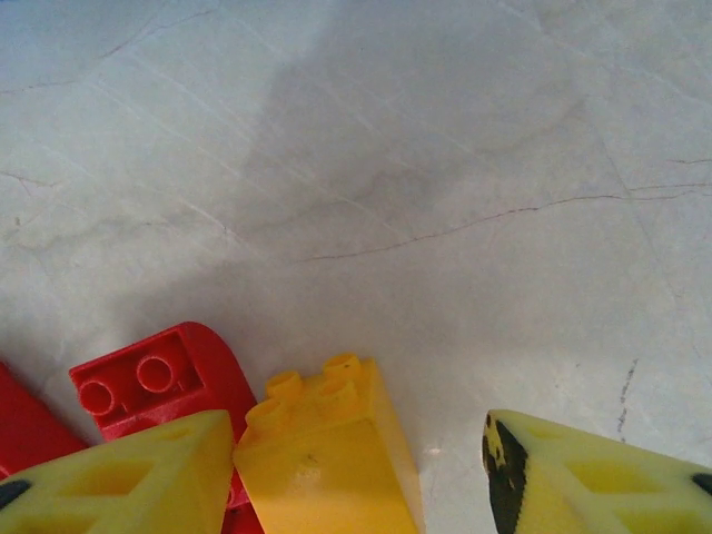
**To bring the red rounded brick at 156,384 to the yellow brick at 328,456, is the motion to the right or to the left in the image?**
right

**Would the fingertips stop short of being level with the red rounded brick at 156,384 if the gripper moved 0.98 inches the way it points?**
No.

